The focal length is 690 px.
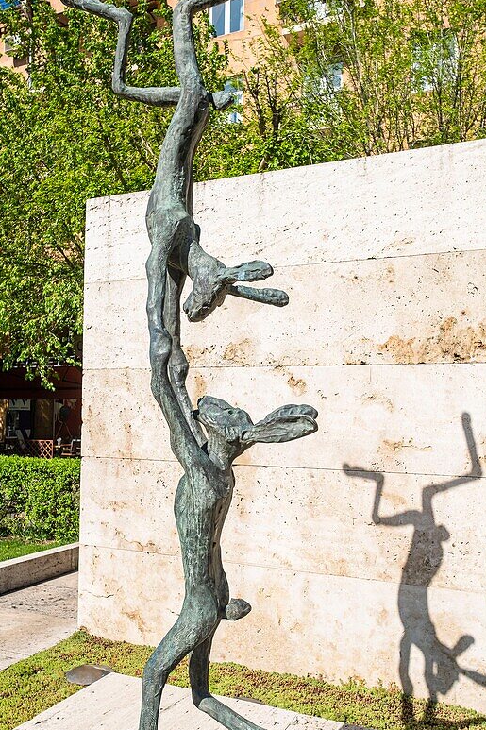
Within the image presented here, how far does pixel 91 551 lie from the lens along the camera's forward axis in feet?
21.5

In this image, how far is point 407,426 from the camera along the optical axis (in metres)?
5.37

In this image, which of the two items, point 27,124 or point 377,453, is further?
point 27,124

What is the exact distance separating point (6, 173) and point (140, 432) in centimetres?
839

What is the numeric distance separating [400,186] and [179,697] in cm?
421

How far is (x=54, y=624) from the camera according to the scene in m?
7.09

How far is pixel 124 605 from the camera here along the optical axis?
638 centimetres

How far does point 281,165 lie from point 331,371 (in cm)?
586

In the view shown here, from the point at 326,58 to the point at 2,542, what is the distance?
10020mm

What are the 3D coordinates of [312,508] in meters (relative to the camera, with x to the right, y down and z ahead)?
(0.57, 1.18, 5.64)

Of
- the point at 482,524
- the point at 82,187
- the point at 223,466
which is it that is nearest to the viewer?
the point at 223,466

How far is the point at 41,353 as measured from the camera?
43.5 feet

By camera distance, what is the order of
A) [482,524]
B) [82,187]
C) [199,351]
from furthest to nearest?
[82,187]
[199,351]
[482,524]

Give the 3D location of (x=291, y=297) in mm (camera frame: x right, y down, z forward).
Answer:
(403, -568, 5817)

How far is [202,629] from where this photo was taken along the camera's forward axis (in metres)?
3.09

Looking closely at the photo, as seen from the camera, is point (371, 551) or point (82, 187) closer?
point (371, 551)

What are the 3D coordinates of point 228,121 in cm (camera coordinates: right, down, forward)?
(-28, -479, 1376)

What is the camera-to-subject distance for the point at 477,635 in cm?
505

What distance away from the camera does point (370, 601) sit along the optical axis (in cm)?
539

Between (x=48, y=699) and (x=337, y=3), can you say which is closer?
(x=48, y=699)

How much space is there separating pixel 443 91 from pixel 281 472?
8.17 metres

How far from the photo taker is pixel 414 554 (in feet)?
17.4

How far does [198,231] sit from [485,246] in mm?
2868
